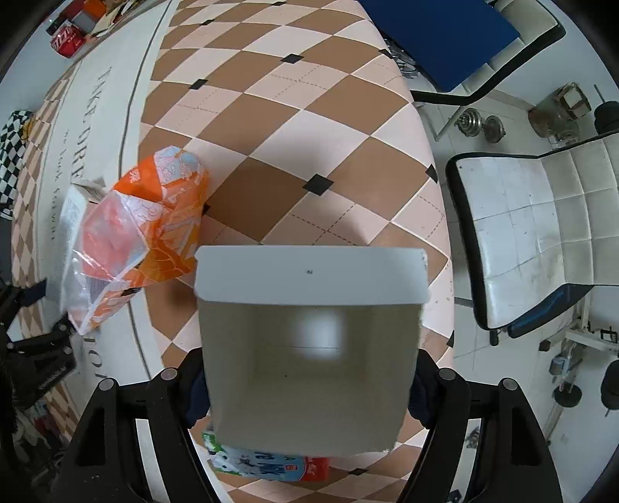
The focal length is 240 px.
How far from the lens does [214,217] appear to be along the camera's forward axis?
14.7 cm

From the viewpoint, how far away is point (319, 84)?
13.8 cm

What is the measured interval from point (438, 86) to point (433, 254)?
575 millimetres

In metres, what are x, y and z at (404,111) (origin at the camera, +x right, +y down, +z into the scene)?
(0.070, -0.109, 0.136)

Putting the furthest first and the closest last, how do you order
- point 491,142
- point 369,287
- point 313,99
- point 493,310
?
point 491,142, point 493,310, point 313,99, point 369,287

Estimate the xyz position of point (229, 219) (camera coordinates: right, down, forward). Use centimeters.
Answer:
(-5.1, -2.7, 14.6)

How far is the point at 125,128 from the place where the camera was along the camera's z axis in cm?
14.4

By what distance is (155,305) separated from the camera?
14.9cm

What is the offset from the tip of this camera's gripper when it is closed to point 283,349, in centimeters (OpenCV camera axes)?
(-1.6, 1.4, 0.0)

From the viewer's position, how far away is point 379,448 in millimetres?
70

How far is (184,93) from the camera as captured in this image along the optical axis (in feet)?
0.465

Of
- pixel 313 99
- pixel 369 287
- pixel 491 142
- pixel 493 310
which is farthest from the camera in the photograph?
pixel 491 142

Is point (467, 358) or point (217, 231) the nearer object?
point (217, 231)

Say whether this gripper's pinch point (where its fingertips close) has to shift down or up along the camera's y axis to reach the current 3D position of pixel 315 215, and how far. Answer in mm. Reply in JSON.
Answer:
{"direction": "up", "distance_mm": 65}

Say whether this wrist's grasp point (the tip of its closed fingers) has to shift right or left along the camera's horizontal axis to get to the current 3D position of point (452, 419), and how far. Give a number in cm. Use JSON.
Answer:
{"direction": "right", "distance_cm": 4.1}

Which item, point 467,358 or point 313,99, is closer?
point 313,99

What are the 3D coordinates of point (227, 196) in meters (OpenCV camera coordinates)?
(-0.053, -0.043, 0.146)

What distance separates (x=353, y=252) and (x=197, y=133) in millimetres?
151

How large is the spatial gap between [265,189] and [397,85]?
5.12 inches

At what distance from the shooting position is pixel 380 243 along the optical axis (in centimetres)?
14.1

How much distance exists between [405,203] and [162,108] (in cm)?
21.0

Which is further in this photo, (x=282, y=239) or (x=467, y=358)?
(x=467, y=358)

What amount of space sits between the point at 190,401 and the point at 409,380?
0.257 feet

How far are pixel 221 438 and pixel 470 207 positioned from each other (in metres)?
0.572

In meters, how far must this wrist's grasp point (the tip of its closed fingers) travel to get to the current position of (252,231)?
0.069

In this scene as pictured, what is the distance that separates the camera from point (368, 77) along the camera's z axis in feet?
0.445

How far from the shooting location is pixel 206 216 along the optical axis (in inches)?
5.79
